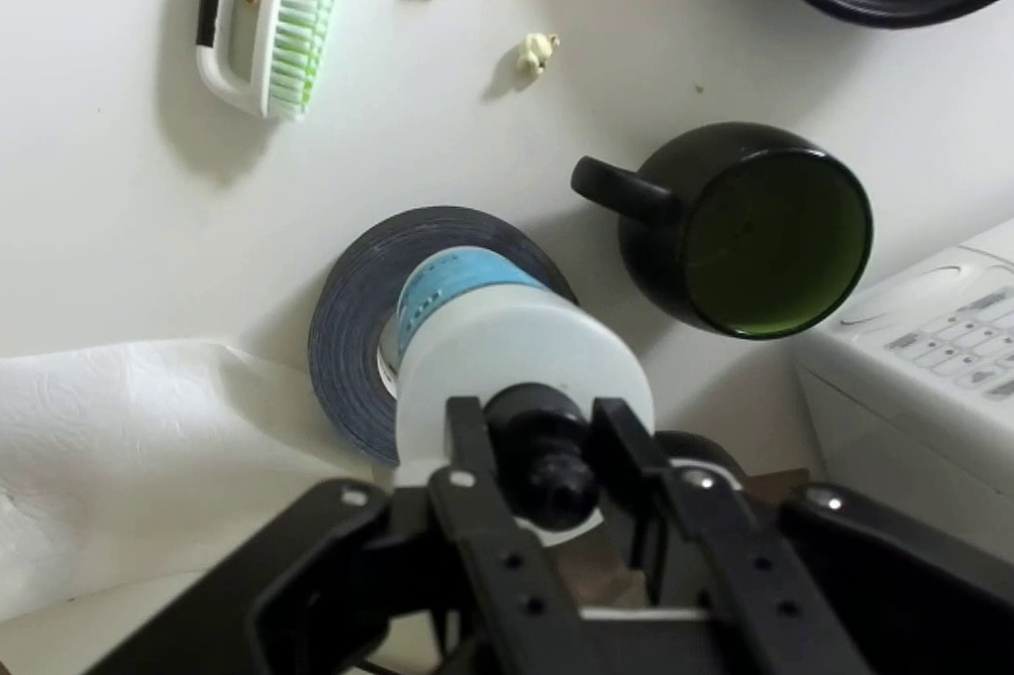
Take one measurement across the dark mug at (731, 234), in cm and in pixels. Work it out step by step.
Real size ≈ 10.6 cm
Opposite edges: (702, 127), (760, 339)
Size in pixels = √((760 - 702)² + (339 - 127)²) = 220 px
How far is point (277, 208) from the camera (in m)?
0.436
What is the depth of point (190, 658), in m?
0.085
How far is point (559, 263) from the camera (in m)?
0.446
